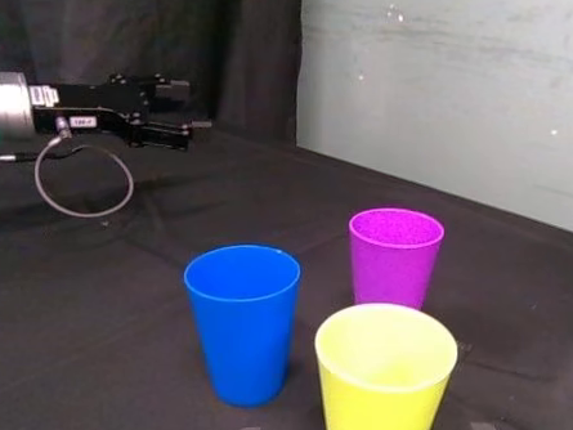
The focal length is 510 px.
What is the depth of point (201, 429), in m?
0.287
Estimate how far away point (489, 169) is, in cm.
86.7
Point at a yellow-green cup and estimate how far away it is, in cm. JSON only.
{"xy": [383, 394], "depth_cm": 20.7}
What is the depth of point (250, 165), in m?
0.705
